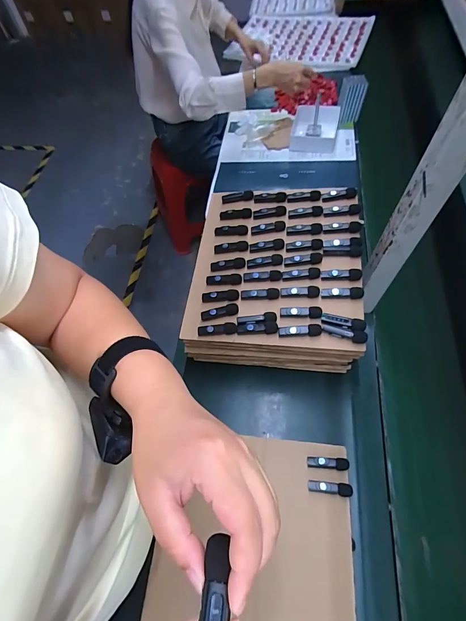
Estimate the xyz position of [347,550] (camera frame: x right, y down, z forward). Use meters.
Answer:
(0.164, 0.348, 0.477)

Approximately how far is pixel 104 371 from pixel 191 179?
1254 mm

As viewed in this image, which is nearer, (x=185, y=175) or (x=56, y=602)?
(x=56, y=602)

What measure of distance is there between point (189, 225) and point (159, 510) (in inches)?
60.65

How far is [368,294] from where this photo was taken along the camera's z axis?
0.63 meters

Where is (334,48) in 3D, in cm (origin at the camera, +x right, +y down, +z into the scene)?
(35.6, -92.3, 116.8)

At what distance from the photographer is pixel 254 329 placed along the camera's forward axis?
0.53 meters

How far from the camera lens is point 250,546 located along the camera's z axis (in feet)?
0.56

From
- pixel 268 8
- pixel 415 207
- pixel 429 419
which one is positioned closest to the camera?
pixel 415 207

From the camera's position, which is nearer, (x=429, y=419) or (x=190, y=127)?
(x=429, y=419)

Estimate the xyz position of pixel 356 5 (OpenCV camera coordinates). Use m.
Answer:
(0.468, -1.158, 1.265)

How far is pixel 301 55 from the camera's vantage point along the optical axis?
1.18 meters

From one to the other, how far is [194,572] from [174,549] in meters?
0.02

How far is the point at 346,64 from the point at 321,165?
47.6 centimetres

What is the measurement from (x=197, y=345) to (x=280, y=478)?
0.853ft

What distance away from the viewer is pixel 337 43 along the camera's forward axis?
1.18m

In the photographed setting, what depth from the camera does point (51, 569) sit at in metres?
0.22

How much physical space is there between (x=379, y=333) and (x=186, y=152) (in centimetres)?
100.7

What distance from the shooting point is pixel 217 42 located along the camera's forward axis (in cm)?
121.2

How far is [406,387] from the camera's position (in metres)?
0.67

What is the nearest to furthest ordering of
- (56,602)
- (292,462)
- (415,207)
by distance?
(56,602)
(415,207)
(292,462)

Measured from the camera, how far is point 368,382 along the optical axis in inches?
24.87

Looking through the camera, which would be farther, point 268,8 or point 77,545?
point 268,8
